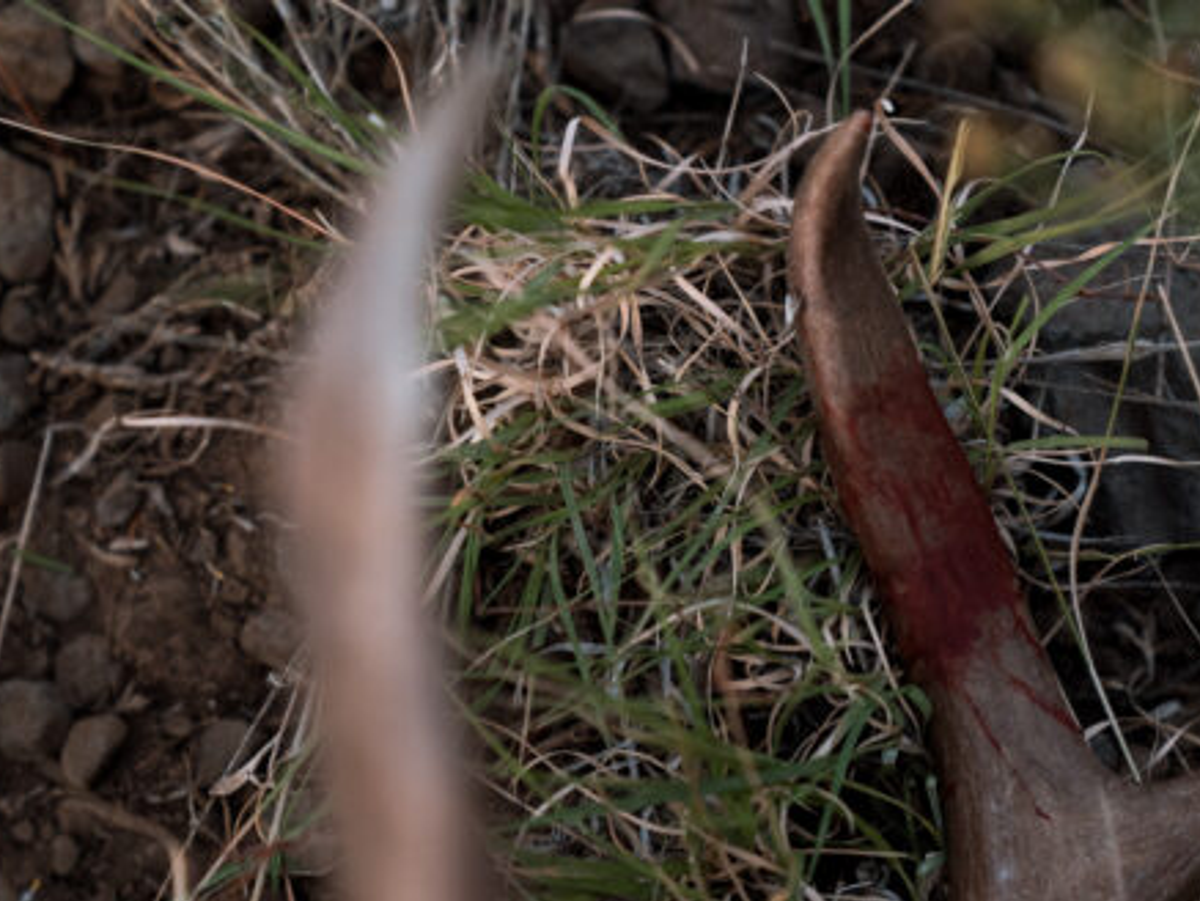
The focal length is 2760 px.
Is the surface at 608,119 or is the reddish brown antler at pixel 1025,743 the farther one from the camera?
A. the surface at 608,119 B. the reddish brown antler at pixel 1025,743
A
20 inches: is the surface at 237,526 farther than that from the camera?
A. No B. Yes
B
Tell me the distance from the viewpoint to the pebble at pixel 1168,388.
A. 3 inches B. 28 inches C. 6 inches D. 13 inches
B
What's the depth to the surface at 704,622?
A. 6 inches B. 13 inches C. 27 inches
C
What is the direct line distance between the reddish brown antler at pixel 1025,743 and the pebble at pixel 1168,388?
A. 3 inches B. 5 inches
B
